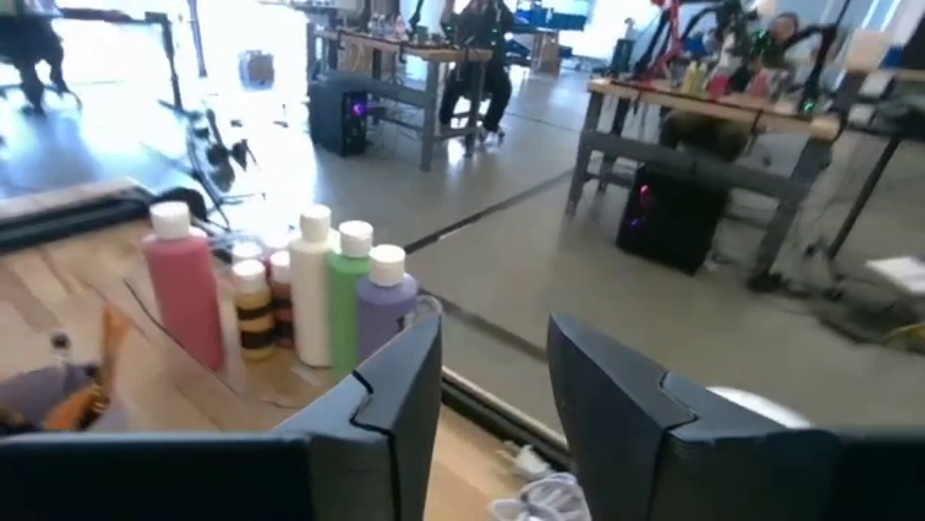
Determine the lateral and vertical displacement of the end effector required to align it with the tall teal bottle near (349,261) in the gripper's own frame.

left 10.4 cm; down 8.5 cm

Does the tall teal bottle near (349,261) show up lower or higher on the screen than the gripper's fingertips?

higher

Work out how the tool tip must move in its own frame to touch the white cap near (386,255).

left 6.7 cm; down 6.8 cm; forward 23.8 cm

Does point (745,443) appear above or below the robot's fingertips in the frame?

below

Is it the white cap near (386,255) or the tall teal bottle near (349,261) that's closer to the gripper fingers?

white cap

